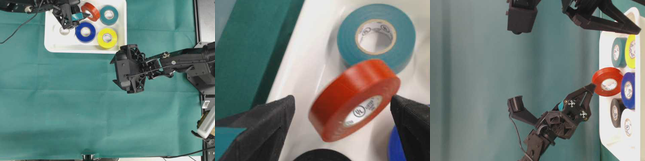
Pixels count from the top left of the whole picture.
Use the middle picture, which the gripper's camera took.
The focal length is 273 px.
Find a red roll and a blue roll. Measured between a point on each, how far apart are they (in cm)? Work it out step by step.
Red roll: at (353, 99), depth ≈ 16.1 cm
Blue roll: at (399, 155), depth ≈ 20.9 cm
Gap in the image plane ≈ 5.9 cm
Depth gap = 20.9 - 16.1 = 4.8 cm
Distance = √(gap in the image plane² + depth gap²) = √(5.9² + 4.8²) = 7.6 cm
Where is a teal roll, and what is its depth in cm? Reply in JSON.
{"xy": [375, 35], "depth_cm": 26.0}
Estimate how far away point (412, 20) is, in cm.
26.4
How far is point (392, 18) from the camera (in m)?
0.247
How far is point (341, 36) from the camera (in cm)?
25.0
